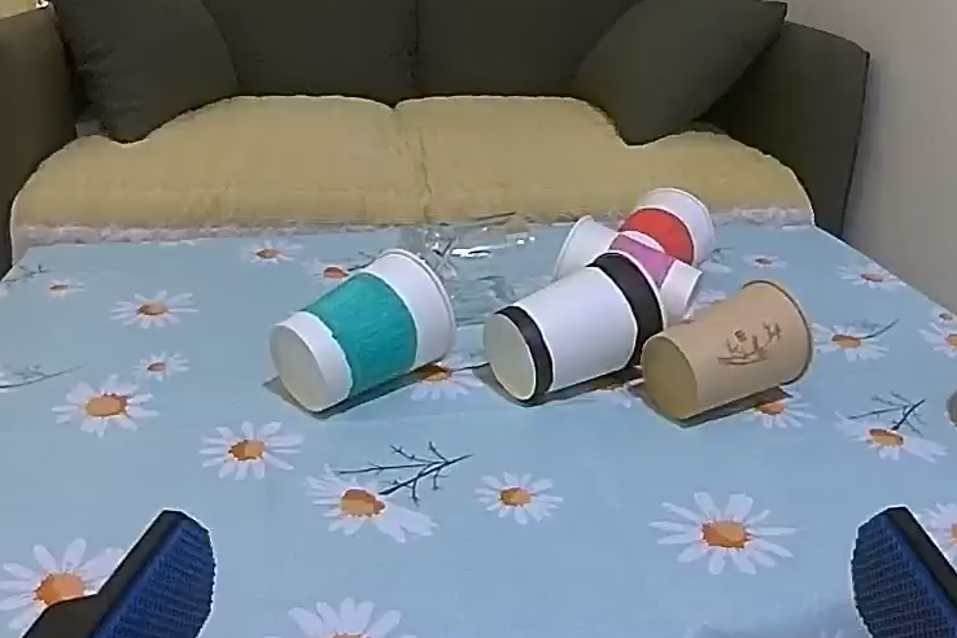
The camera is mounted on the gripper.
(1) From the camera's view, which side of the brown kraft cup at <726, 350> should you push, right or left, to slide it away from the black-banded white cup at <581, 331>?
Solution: left
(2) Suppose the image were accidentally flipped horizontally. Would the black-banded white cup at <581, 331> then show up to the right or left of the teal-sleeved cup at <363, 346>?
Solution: left
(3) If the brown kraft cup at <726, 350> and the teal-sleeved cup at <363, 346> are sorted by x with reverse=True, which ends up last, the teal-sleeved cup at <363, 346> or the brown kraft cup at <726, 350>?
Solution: the teal-sleeved cup
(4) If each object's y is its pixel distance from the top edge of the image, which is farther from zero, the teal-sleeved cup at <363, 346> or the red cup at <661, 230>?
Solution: the teal-sleeved cup
